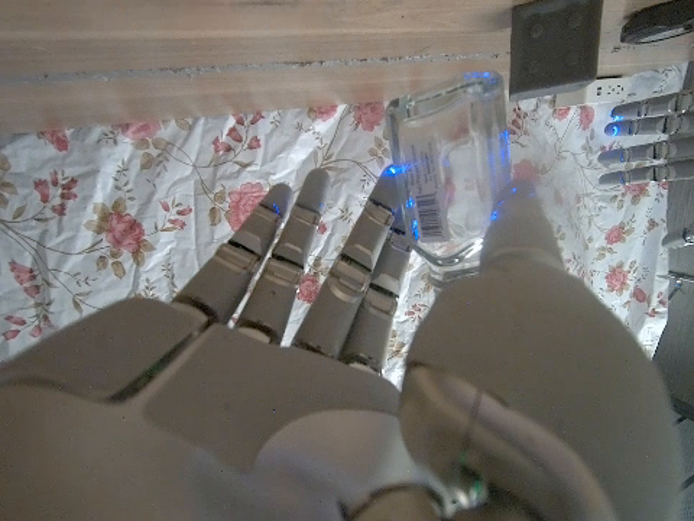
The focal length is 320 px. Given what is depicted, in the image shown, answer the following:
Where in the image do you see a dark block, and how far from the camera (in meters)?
[555, 26], 0.229 meters

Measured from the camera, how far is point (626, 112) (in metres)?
0.355

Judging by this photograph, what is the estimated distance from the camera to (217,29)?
0.675ft

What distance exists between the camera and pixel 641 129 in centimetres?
35.9

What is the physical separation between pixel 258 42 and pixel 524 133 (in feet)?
2.220

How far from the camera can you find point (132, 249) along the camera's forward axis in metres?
0.529

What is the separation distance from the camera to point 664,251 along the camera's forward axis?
2.891 feet

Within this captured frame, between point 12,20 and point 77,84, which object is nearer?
point 12,20

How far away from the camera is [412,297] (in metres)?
0.705

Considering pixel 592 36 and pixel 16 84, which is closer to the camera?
pixel 592 36

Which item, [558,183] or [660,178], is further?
[558,183]

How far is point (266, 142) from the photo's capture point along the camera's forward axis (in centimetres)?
55.8

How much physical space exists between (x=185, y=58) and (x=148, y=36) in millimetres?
49

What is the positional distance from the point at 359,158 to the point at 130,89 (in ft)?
1.237

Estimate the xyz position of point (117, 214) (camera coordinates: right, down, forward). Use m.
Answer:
(-0.359, -0.065, 0.514)

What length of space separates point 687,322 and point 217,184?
226.4cm

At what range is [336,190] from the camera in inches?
24.06

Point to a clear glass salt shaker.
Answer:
[446,171]

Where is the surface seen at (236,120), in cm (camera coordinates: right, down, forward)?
(-18.0, -20.9, 53.7)
